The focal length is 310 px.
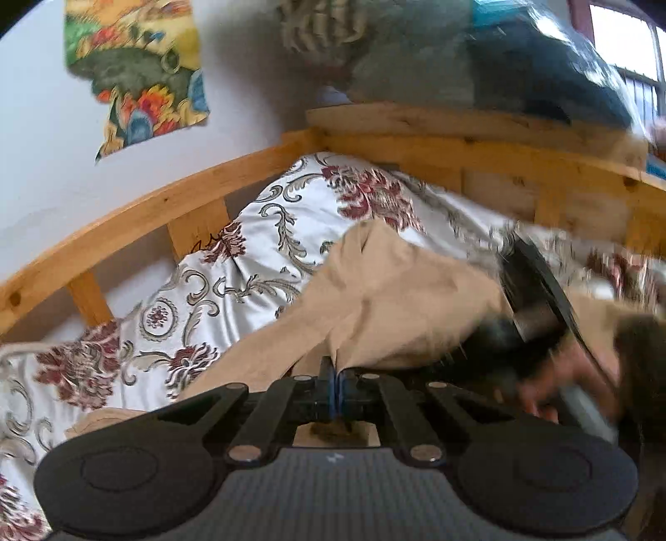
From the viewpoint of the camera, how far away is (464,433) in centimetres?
6.4

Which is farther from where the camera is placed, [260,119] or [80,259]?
[260,119]

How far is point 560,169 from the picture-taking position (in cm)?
35.5

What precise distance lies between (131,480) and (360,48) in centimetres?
59.3

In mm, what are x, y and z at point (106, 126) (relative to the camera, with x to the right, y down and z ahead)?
(-389, -275, 358)

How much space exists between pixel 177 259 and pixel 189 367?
221 mm

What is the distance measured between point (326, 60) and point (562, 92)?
46.2cm

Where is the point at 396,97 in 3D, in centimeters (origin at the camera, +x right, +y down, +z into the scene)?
(10.8, -34.7, 47.6)

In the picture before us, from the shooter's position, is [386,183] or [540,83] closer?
[540,83]

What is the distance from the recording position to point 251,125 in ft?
1.817

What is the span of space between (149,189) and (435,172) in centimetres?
49.3

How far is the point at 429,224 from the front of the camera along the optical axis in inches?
17.30

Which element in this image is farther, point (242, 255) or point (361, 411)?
point (242, 255)

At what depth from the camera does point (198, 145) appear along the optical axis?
49.1 cm

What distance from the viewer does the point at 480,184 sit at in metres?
0.451

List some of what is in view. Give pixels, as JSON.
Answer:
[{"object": "tan garment", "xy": [400, 300]}]

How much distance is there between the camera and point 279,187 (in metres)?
0.478

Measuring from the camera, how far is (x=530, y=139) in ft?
1.212
